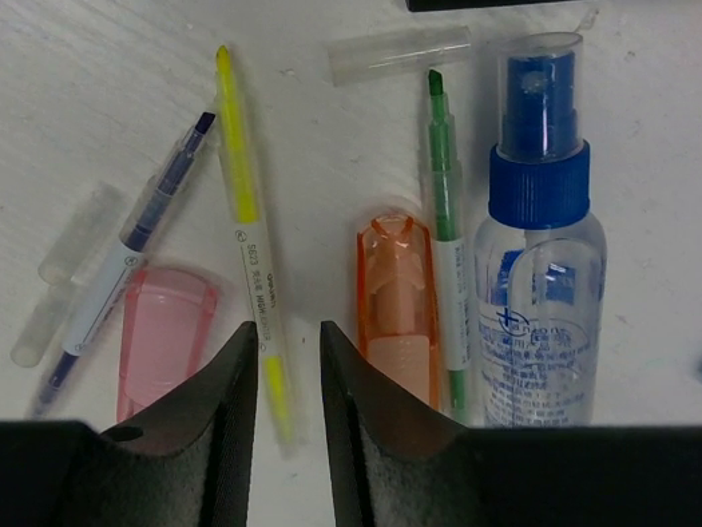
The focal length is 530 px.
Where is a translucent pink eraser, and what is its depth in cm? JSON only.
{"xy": [171, 302], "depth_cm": 15.7}
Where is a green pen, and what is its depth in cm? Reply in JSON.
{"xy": [439, 162], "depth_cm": 13.9}
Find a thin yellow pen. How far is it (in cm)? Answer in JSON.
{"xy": [237, 162], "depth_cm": 14.1}
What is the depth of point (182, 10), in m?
0.12
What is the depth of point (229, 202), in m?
0.15
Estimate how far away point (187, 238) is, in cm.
15.7
